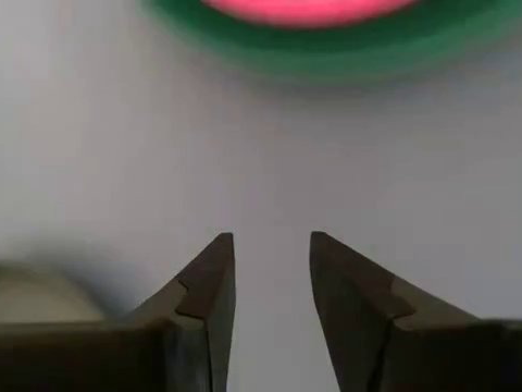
Would rotating the camera to the left push the green plate at pixel (348, 44) further from the centre of view? -> Yes.
Which direction, right or left, would you tug the grey plate at pixel (0, 289) to get it farther from the middle of the image? -> Left.
After a vertical flip (top swapped with bottom), which half of the image would the part of the grey plate at pixel (0, 289) be in, right or left? -> Left.
